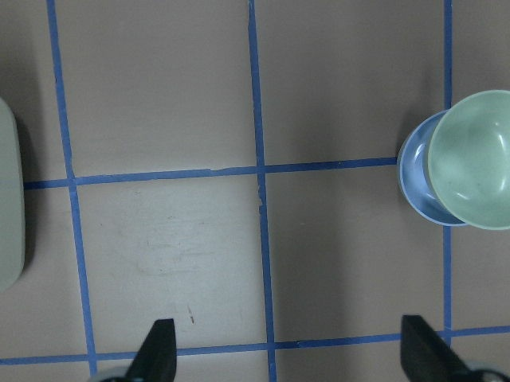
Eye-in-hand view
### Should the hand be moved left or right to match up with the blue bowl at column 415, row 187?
right

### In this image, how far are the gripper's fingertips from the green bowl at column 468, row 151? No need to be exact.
402 mm

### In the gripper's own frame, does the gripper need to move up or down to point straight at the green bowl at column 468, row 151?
up

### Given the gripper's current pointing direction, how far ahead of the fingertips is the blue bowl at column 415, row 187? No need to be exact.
293 mm

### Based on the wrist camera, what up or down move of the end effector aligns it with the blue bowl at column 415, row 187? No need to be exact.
31 mm up

